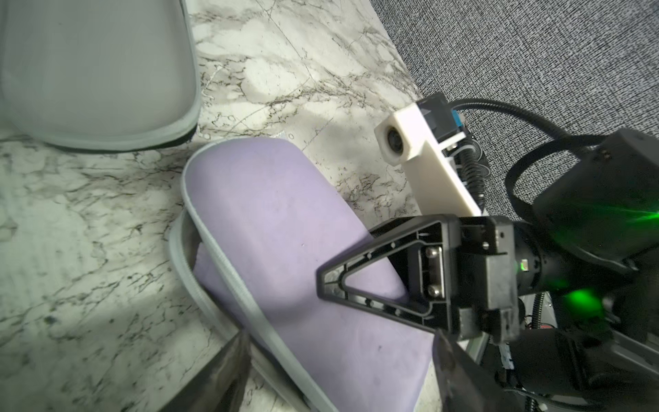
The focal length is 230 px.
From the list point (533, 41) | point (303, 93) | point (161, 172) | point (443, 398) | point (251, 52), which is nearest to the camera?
point (443, 398)

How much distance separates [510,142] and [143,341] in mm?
641

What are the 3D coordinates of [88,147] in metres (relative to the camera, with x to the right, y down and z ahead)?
(-0.126, -0.030, 0.117)

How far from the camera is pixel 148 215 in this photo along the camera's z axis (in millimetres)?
126

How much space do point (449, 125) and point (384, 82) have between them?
0.293 metres

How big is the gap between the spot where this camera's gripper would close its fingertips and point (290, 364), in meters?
0.025

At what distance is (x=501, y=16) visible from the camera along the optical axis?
46.1 cm

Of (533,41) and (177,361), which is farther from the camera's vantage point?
(533,41)

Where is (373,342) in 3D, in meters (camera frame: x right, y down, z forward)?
(0.020, 0.065, 0.121)

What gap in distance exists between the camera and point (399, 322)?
12.4 cm

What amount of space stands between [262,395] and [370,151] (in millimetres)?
247

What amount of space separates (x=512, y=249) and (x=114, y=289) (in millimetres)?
197

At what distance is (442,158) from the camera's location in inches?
5.61

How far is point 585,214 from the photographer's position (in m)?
0.134

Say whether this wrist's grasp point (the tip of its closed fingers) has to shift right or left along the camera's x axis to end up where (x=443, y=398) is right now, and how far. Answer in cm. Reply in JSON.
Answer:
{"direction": "right", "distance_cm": 3.7}

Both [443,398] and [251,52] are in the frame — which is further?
[251,52]

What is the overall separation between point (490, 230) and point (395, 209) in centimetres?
15.6

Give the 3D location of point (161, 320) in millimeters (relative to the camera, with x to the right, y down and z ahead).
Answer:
(-87, 51, 115)

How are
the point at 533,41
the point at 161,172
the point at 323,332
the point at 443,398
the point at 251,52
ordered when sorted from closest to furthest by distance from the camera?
the point at 443,398
the point at 323,332
the point at 161,172
the point at 251,52
the point at 533,41

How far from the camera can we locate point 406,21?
0.566 meters

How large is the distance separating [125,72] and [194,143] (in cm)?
5.3

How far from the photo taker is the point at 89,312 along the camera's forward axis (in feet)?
0.332

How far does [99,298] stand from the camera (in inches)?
4.11

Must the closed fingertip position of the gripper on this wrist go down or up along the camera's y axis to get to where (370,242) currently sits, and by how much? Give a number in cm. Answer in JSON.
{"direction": "up", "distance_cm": 3.3}

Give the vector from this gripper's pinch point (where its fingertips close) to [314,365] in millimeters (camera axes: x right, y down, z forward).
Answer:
(-10, 15, 9)

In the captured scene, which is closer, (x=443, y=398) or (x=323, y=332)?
(x=443, y=398)

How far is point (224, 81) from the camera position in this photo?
0.621 feet
